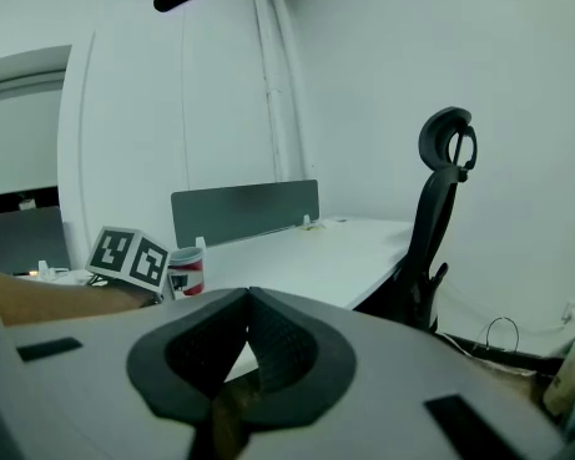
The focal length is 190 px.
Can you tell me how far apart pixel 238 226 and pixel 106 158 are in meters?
0.640

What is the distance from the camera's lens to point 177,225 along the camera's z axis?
64.9 centimetres

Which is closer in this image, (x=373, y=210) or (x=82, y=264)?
(x=82, y=264)

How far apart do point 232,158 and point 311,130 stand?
0.552 meters

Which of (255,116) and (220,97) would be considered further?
(255,116)

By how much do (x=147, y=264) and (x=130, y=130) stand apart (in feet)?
2.430

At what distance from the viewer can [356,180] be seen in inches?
42.50

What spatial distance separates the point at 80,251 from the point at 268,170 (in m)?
0.988

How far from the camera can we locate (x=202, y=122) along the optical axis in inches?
29.20

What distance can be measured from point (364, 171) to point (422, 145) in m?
0.663

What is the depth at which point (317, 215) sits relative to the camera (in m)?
1.126

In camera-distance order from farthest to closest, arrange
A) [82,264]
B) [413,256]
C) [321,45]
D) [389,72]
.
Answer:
[321,45], [389,72], [82,264], [413,256]

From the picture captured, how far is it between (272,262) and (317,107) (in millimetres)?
1052

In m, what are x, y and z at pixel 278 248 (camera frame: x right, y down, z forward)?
(-0.032, 0.072, 0.728)

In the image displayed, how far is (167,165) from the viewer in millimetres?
676

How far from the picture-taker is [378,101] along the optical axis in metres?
0.853

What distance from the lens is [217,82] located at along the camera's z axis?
749 millimetres

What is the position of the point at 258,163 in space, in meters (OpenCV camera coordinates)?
(-0.151, -0.360, 0.977)

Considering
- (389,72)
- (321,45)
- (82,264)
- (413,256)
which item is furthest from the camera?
(321,45)

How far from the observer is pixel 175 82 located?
615mm

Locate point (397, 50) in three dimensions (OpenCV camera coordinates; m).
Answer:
(0.632, -0.884, 0.675)

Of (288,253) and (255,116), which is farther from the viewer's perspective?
(255,116)

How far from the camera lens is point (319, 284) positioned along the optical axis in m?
0.462
